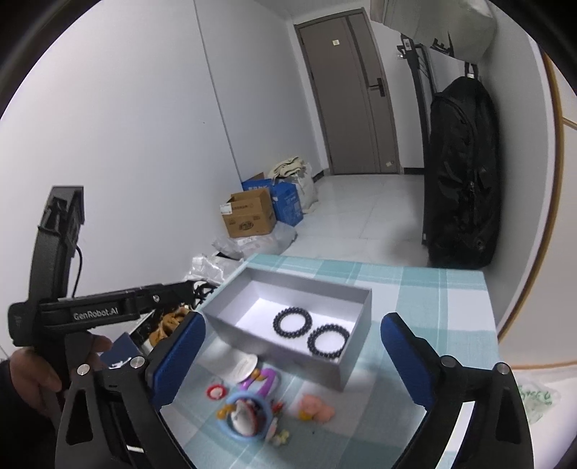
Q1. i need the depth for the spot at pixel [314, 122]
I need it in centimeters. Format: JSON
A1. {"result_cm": 222.6}

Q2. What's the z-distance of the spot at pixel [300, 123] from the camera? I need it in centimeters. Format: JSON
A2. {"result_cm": 201.9}

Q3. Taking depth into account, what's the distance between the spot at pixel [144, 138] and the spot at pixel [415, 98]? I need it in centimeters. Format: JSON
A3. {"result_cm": 230.4}

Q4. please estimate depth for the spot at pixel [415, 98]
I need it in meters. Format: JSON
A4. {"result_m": 1.588}

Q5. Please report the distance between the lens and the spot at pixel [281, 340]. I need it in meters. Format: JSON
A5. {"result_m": 0.264}

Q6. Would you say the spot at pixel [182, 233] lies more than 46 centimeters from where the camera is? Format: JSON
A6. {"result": true}

